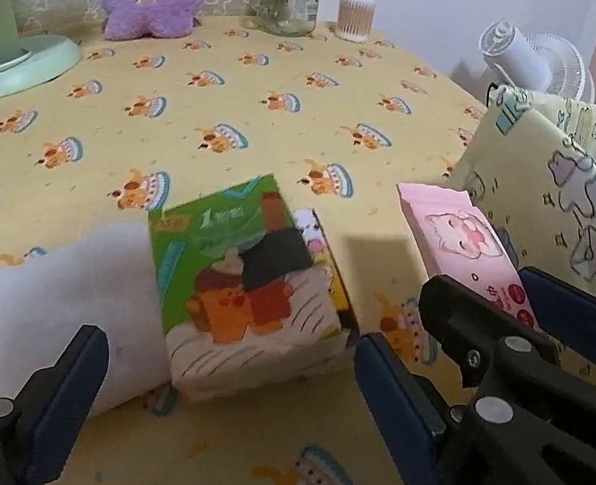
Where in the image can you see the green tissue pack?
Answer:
(246, 285)
